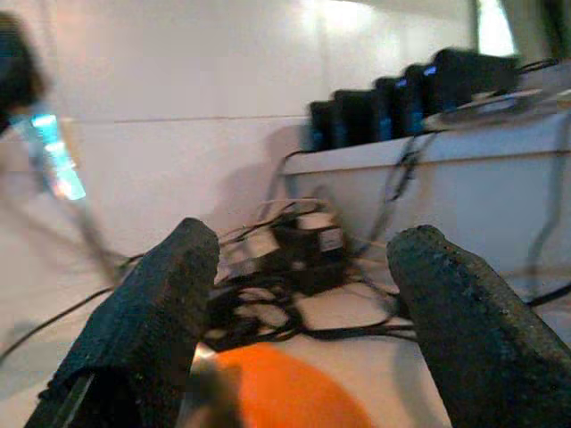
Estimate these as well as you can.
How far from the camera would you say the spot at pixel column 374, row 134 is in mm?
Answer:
Its depth is about 652 mm.
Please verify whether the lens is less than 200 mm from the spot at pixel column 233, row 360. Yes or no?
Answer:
No
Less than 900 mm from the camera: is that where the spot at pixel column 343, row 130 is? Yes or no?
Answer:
Yes
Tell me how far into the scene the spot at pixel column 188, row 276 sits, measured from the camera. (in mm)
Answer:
78 mm.
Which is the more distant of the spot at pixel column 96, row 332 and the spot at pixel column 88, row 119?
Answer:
That would be the spot at pixel column 88, row 119.
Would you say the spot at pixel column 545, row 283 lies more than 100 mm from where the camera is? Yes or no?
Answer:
Yes
